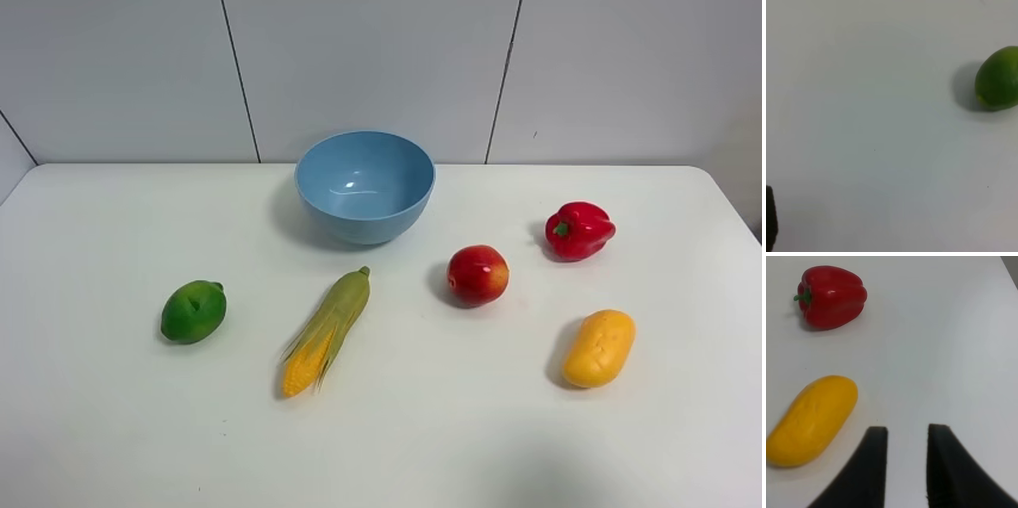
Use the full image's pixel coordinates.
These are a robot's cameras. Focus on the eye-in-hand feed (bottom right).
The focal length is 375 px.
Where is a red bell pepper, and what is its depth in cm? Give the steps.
Location: (832, 295)
Edges: (798, 287), (861, 311)
Span in the image = √((861 − 798)² + (311 − 287)²) = 67 px
Actual span ≈ 9.1 cm
Depth = focal length × actual span ÷ span in the image = 375 × 9.1 ÷ 67 = 50.9 cm
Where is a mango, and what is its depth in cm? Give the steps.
Location: (811, 419)
Edges: (780, 466), (844, 377)
Span in the image = √((844 − 780)² + (466 − 377)²) = 110 px
Actual span ≈ 11.5 cm
Depth = focal length × actual span ÷ span in the image = 375 × 11.5 ÷ 110 = 39.2 cm
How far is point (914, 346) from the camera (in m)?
0.513
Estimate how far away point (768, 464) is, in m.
0.401
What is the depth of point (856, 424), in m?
0.433
